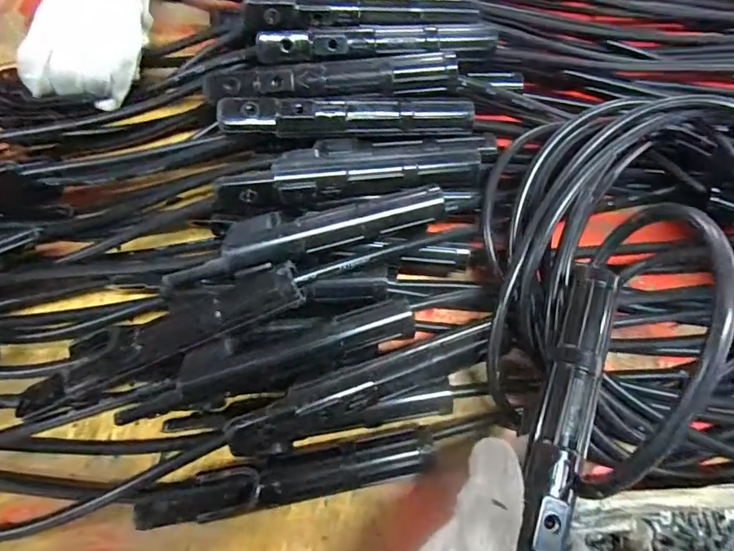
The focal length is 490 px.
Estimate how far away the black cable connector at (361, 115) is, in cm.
38.0
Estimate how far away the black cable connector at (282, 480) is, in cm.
32.2
